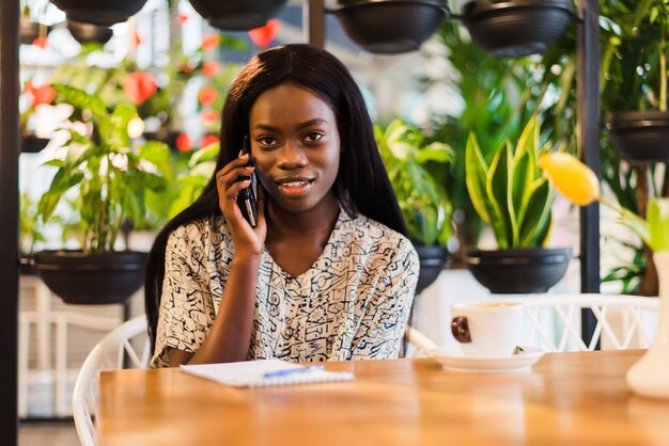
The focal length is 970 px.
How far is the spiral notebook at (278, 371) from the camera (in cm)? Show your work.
Edge pixels: (180, 367), (354, 378)
True size across the line of sight ≈ 21.5 cm
Apparent size = √((354 − 180)² + (378 − 367)²) = 174 px
Depth = focal length × true size ÷ apparent size = 970 × 21.5 ÷ 174 = 119.9 cm
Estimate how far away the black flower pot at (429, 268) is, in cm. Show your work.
Edge pixels: (417, 242), (417, 294)
True size across the line of sight ≈ 13.7 cm
Apparent size = 294 − 242 = 52 px
Depth = focal length × true size ÷ apparent size = 970 × 13.7 ÷ 52 = 255.6 cm
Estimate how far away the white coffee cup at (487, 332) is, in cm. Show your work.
Edge pixels: (450, 329), (522, 329)
True size across the line of sight ≈ 9.5 cm
Apparent size = 522 − 450 = 72 px
Depth = focal length × true size ÷ apparent size = 970 × 9.5 ÷ 72 = 128.0 cm
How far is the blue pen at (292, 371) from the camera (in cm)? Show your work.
Edge pixels: (262, 375), (323, 367)
True size across the line of sight ≈ 7.5 cm
Apparent size = √((323 − 262)² + (375 − 367)²) = 62 px
Depth = focal length × true size ÷ apparent size = 970 × 7.5 ÷ 62 = 117.3 cm
